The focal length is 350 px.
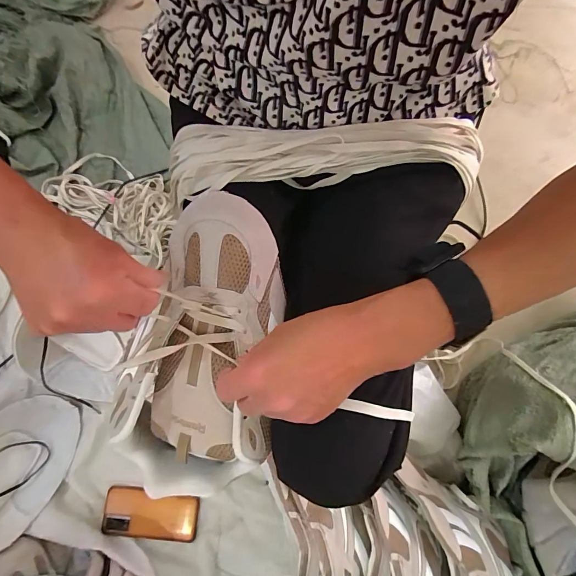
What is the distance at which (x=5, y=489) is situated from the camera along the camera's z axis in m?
0.588

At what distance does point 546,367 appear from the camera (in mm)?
485

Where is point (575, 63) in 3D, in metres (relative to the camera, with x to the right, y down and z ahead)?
(0.633, -0.495, 0.760)

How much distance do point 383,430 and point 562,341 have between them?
0.397m

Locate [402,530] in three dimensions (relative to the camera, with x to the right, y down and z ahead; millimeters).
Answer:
(153, 325, 466)

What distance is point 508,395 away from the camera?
492 mm

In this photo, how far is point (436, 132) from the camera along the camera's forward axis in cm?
32.3

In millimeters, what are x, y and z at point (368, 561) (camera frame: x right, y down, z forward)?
(104, 356, 452)

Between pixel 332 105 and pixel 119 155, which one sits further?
pixel 119 155

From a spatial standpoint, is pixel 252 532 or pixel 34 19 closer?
pixel 252 532

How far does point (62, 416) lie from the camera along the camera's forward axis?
2.077ft

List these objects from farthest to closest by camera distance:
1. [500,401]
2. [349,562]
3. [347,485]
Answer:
[500,401] → [349,562] → [347,485]

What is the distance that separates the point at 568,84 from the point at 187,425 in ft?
3.244

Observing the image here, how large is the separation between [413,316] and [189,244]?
20.2cm

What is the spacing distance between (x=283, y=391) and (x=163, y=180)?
2.068 feet

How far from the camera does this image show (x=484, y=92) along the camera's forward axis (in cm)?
31.3

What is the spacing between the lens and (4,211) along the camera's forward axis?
0.692 feet

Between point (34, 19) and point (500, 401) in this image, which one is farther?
point (34, 19)

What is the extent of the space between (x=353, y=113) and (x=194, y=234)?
0.187 metres

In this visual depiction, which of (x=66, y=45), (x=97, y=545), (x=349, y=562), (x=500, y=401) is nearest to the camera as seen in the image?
(x=349, y=562)

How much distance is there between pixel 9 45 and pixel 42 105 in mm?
113

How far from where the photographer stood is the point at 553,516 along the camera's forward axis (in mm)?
449

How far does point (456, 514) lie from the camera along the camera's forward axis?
0.490 meters
